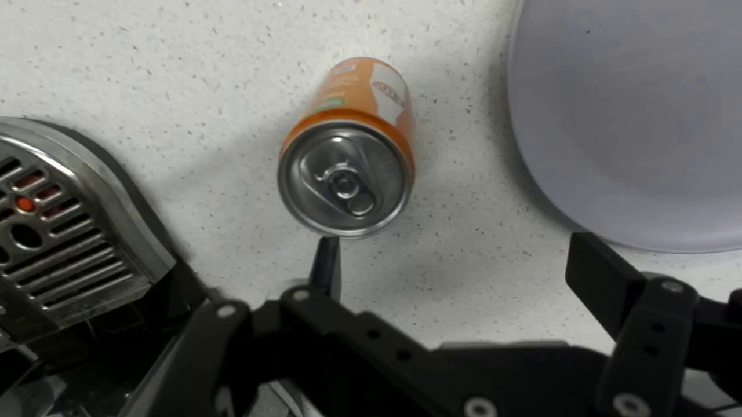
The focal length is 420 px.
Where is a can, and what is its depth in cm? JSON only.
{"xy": [346, 161], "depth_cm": 16.3}
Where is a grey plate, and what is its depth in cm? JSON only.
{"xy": [624, 67], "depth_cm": 23.5}
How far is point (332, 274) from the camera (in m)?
0.130
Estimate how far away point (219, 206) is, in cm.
30.0
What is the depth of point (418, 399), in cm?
7.2
